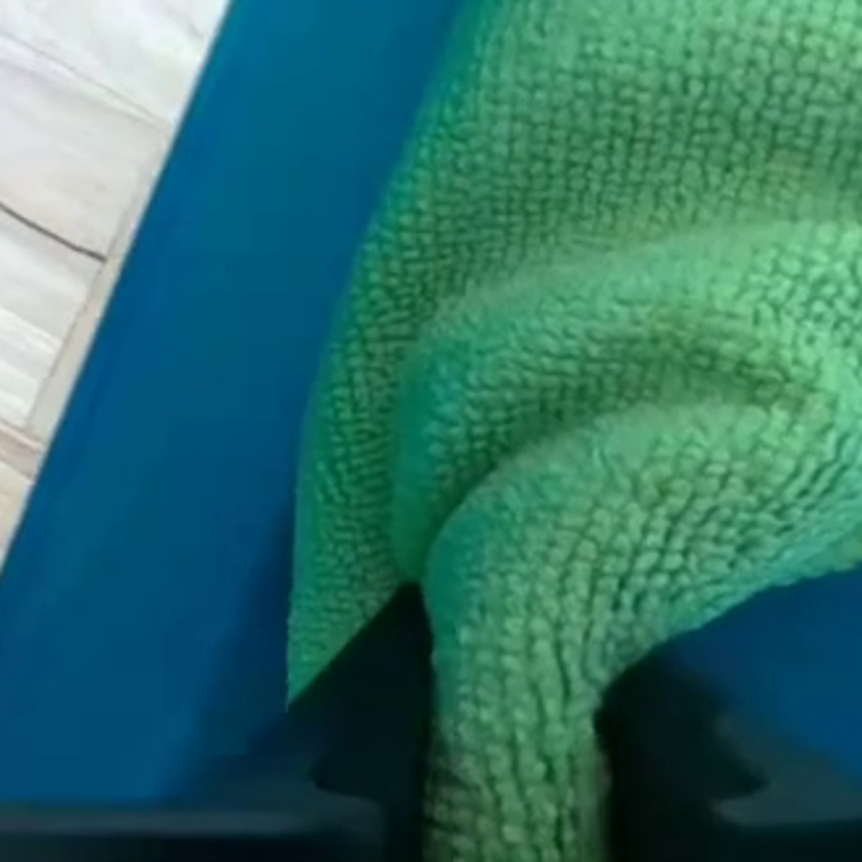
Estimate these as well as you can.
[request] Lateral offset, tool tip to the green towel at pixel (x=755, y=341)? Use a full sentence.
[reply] The left/right displacement of the green towel at pixel (x=755, y=341) relative to the tool tip is 2.3 cm right.
